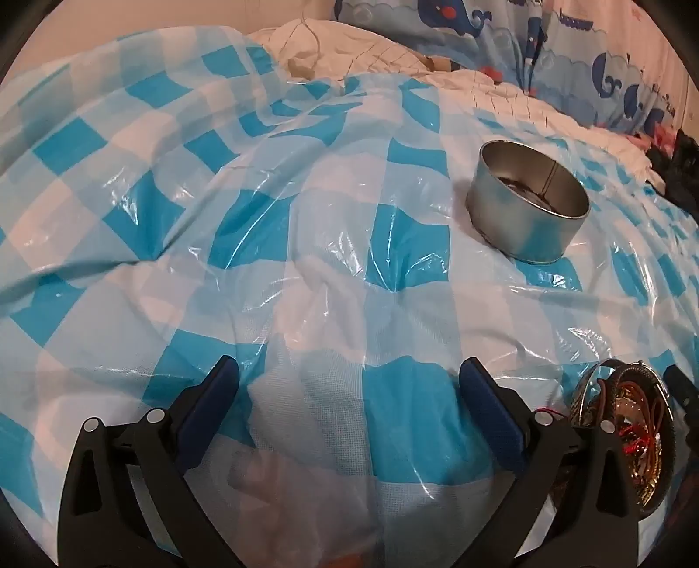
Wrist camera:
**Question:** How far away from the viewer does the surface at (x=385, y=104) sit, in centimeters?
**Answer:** 23.3 centimeters

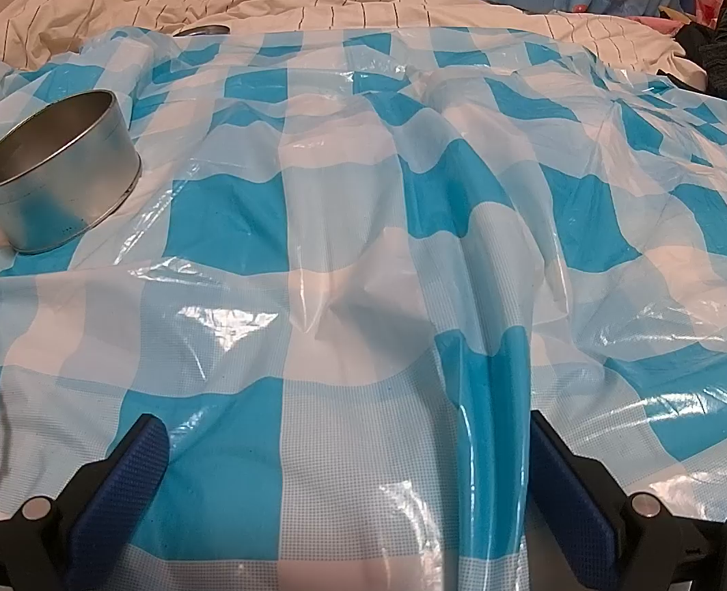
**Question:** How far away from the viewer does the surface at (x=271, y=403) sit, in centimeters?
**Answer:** 11.8 centimeters

